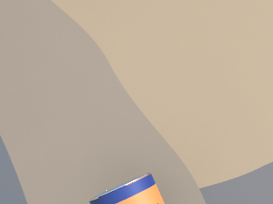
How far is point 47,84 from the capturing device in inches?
5.65

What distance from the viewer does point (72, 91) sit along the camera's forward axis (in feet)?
0.467

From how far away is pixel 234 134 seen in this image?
13.5cm

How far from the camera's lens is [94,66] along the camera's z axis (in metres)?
0.142

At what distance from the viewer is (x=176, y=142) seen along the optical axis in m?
0.137

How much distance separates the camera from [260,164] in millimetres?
134
